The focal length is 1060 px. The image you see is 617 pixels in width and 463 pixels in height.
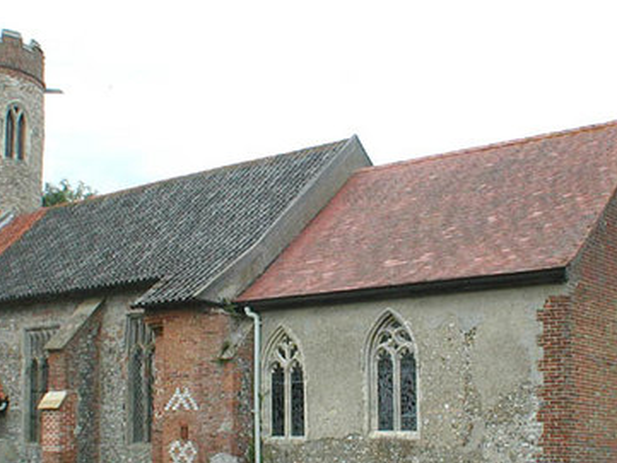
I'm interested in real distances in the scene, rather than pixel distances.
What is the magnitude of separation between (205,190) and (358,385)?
33.0 feet

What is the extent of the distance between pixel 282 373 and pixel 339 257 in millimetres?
2706

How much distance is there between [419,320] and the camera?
19790 mm

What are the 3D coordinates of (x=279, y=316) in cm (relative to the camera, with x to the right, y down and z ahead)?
(-60, 178, 2213)

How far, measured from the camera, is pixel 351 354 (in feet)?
68.1

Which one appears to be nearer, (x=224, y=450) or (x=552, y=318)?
(x=552, y=318)

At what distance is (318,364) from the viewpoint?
21.3 m

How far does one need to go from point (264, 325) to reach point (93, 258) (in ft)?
24.3

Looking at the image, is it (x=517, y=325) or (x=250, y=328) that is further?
(x=250, y=328)

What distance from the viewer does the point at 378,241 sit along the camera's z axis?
22.3 meters

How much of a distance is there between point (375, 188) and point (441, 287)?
21.2 feet

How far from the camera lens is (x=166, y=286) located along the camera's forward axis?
75.7 feet

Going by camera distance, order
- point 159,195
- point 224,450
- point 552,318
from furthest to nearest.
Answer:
point 159,195, point 224,450, point 552,318

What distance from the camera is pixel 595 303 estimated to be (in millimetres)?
18752

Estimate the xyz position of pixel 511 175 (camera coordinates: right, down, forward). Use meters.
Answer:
(4.34, -1.20, 22.69)

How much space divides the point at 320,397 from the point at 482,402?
3790mm

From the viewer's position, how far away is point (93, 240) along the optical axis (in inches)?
1161

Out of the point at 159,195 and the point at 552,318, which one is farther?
the point at 159,195

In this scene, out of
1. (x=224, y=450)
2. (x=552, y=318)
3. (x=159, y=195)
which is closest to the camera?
(x=552, y=318)

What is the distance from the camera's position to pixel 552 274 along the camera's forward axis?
17879mm

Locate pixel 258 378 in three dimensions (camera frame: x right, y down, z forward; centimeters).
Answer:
(-104, 308, 2217)

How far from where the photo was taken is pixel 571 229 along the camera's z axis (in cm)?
1900

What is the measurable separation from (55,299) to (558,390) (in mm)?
14473
